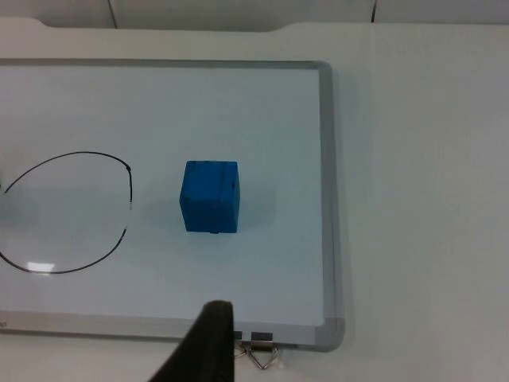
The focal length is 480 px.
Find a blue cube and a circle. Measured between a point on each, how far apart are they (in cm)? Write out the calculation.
Blue cube: pixel (209, 196), depth ~ 43.0 cm
Circle: pixel (64, 212), depth ~ 49.6 cm
Gap across the image ~ 15.4 cm
Depth gap = 49.6 - 43.0 = 6.6 cm
Straight-line distance = sqrt(gap across the image**2 + depth gap**2) = sqrt(15.4**2 + 6.6**2) = 16.8 cm
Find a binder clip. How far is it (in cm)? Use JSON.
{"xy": [259, 352], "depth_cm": 39.8}
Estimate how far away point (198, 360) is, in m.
0.088
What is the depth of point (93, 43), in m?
0.703
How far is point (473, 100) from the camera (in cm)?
58.1
